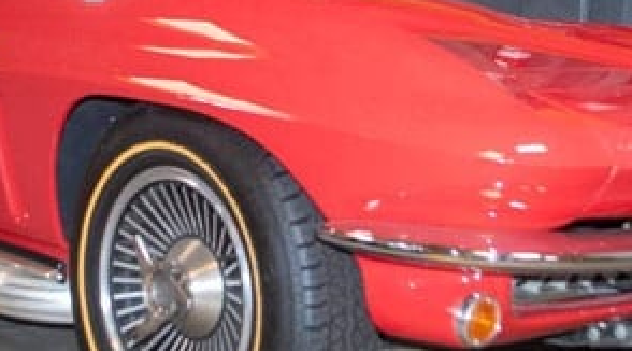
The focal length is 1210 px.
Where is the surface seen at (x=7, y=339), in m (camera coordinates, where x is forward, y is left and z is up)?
(3.65, 0.94, -0.50)

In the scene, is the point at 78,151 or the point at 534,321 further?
the point at 78,151

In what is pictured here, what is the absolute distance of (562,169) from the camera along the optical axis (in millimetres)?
2037

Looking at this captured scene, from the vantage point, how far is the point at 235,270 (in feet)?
8.27

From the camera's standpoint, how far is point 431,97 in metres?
2.16

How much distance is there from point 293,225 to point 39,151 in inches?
34.1

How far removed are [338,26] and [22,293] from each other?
3.45 feet

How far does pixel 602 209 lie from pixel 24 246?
61.6 inches

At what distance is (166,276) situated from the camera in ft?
8.64

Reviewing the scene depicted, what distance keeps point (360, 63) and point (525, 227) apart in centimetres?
43

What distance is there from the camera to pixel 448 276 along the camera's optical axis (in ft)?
7.02

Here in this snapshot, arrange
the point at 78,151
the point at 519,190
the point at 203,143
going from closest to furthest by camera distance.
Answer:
the point at 519,190 < the point at 203,143 < the point at 78,151

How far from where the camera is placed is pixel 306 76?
2.28m

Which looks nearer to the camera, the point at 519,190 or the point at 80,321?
the point at 519,190

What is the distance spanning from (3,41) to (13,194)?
379 mm

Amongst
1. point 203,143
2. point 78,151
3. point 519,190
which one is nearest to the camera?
point 519,190

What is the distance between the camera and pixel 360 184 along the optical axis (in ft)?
7.20

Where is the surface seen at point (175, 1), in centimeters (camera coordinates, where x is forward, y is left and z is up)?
(260, 30, 38)

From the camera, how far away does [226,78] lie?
7.81ft

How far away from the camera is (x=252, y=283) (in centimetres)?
239

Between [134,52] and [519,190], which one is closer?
[519,190]

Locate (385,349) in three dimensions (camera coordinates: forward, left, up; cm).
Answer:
(259, -15, -37)

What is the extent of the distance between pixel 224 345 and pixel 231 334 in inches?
1.4
